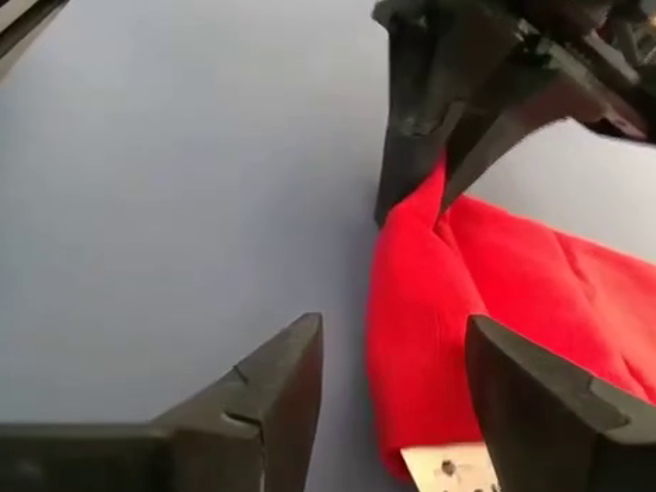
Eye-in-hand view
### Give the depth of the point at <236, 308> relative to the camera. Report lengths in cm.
12.5 cm

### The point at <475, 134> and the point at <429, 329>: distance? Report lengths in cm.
6.7 cm

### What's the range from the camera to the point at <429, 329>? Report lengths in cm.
12.1 cm

